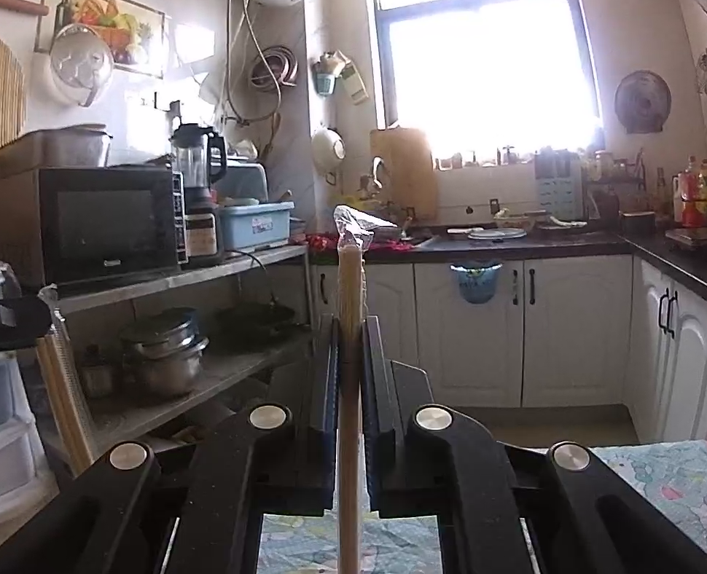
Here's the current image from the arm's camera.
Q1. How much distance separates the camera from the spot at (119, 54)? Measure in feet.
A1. 4.2 feet

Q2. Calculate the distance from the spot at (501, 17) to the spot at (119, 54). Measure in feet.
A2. 6.0 feet

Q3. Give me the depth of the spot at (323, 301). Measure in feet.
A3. 6.0 feet

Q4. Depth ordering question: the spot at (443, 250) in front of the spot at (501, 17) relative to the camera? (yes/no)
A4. yes

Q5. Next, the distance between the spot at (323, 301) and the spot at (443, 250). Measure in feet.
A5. 1.8 feet

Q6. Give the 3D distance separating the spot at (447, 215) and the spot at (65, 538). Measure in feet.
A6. 7.2 feet

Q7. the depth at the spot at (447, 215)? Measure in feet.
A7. 7.1 feet

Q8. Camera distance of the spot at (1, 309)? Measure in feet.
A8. 0.5 feet

